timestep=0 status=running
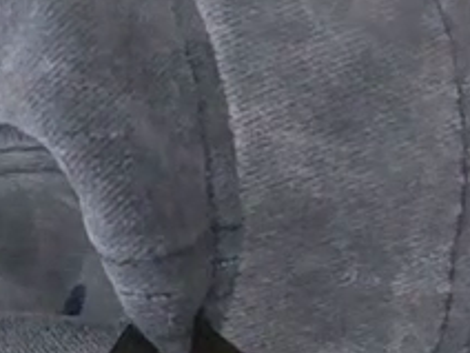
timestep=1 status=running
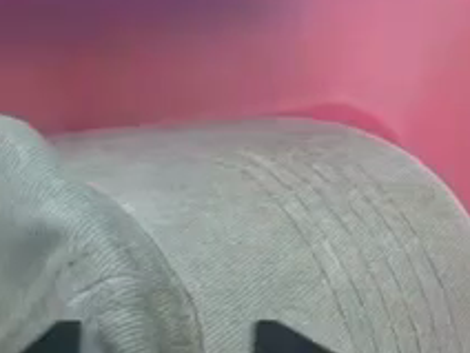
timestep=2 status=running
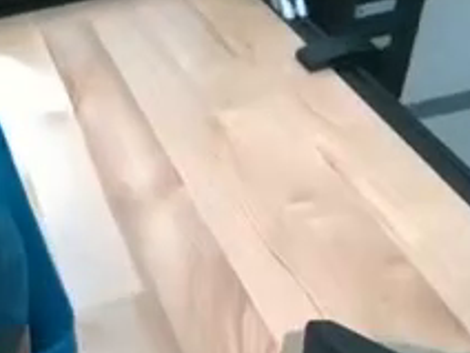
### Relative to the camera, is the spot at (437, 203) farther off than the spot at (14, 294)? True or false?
true

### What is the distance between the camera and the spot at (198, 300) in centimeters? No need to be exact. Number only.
38

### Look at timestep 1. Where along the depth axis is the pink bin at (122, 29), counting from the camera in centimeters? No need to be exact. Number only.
19

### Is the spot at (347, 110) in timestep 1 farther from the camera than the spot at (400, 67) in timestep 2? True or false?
false

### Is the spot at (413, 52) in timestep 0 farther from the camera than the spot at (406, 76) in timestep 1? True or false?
false

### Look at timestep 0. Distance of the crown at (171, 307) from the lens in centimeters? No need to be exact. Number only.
9

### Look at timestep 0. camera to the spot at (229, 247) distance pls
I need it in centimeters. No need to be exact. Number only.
10

